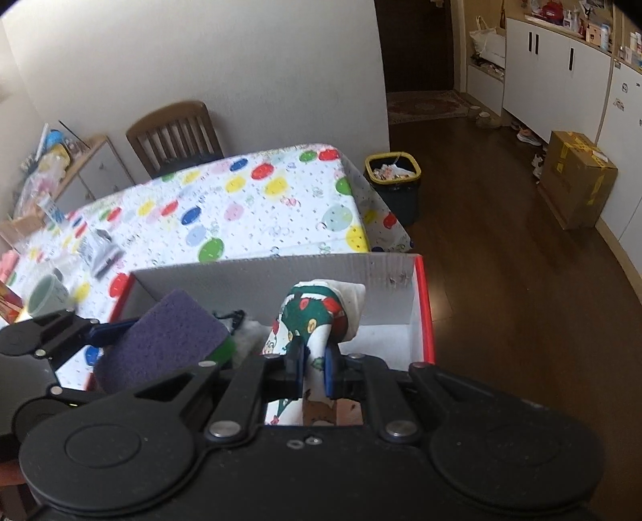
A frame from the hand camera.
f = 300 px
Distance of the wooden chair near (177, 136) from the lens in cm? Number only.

112.7

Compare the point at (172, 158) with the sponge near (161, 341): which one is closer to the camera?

sponge near (161, 341)

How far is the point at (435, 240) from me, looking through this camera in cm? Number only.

128.3

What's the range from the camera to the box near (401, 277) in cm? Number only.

23.0

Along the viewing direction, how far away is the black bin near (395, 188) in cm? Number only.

121.5

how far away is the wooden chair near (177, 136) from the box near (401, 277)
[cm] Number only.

128.1

